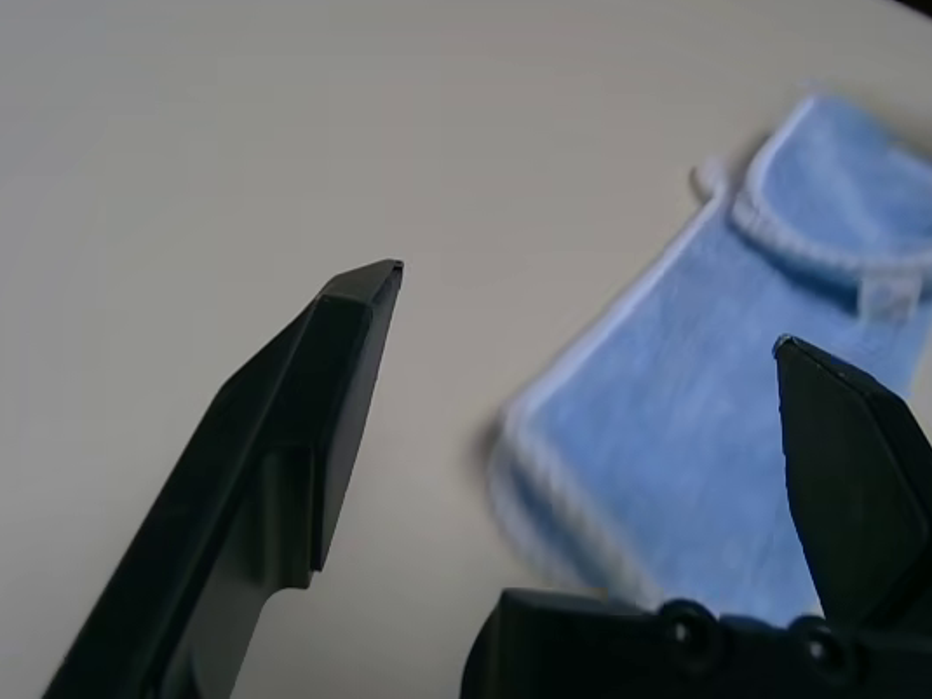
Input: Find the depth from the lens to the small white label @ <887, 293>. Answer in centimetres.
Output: The camera is 30.6 cm from the small white label @ <887, 293>.
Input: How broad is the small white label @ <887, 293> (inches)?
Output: It's about 0.8 in across.
